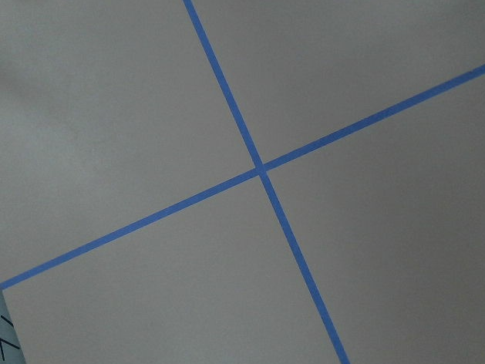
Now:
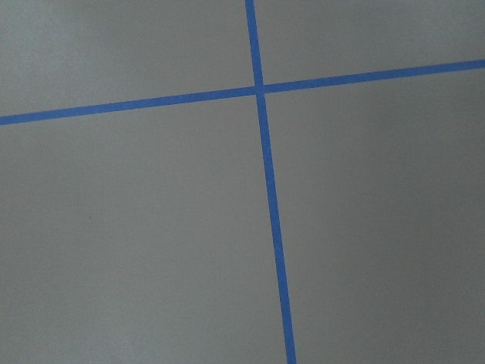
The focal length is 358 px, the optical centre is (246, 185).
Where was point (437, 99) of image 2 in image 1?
[428, 126]
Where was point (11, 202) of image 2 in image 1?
[84, 327]
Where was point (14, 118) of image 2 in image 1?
[66, 255]
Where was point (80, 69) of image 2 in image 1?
[106, 198]
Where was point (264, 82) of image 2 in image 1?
[263, 162]
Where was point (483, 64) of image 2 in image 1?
[463, 79]
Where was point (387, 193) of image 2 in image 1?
[408, 229]
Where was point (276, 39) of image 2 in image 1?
[262, 120]
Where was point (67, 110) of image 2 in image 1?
[106, 236]
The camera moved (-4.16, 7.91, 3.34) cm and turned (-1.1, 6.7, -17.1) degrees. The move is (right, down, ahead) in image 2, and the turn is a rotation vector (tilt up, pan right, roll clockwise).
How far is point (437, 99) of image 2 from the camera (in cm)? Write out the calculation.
Match in image 1: (428, 126)
Lens distortion: small
Without the rotation = (428, 126) rotated by (1.1, -6.7, 17.1) degrees = (388, 170)
Disparity in y = 170 - 99 = 71 px
Pixels from centre = 170 - 185 = -15 px
Depth = (focal length × move down - pixels from centre × move ahead) / disparity = (358 × 7.91 - (-15) × 3.34) / 71 = (2831.78 - (-50.1)) / 71 = 2881.88 / 71 = 40.6 cm
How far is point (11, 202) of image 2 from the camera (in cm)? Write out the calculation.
Match in image 1: (84, 327)
Lens distortion: small
Without the rotation = (84, 327) rotated by (1.1, -6.7, 17.1) degrees = (-5, 265)
Disparity in y = 265 - 202 = 63 px
Pixels from centre = 265 - 185 = 80 px
Depth = (focal length × move down - pixels from centre × move ahead) / disparity = (358 × 7.91 - 80 × 3.34) / 63 = (2831.78 - 267.2) / 63 = 2564.58 / 63 = 40.7 cm
